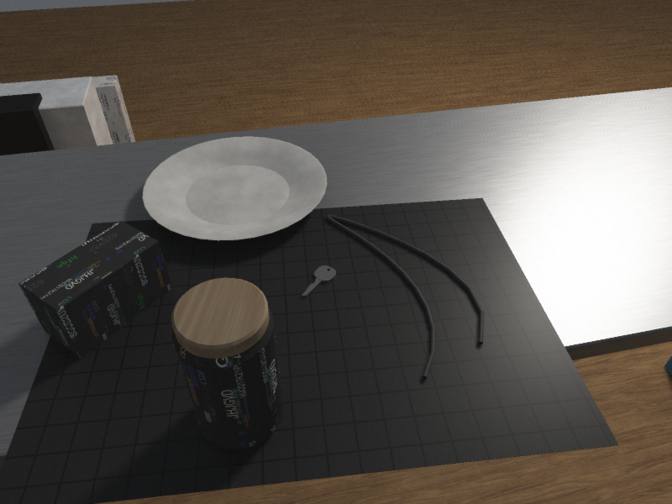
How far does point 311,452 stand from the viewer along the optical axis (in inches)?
18.50

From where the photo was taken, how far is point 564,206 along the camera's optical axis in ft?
2.46

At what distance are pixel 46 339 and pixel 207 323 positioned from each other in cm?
28.0

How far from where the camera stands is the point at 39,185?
0.78m

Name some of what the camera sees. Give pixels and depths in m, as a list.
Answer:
- key (321, 276): 0.633 m
- plate (234, 188): 0.770 m
- box (97, 287): 0.526 m

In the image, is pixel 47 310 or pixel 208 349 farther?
pixel 47 310

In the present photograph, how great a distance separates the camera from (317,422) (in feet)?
1.61

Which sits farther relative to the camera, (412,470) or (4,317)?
(412,470)

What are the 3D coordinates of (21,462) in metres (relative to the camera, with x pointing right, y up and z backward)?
(-0.277, -0.186, -0.462)

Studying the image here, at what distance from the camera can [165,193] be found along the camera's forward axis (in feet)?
2.44

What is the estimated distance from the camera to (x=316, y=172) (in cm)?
77.4

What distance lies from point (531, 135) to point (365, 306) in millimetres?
499

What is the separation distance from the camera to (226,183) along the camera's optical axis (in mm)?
779

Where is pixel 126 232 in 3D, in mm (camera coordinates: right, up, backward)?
(-233, 22, -583)

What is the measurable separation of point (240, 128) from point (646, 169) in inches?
91.35

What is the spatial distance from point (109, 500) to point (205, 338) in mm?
182

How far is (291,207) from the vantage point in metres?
0.73
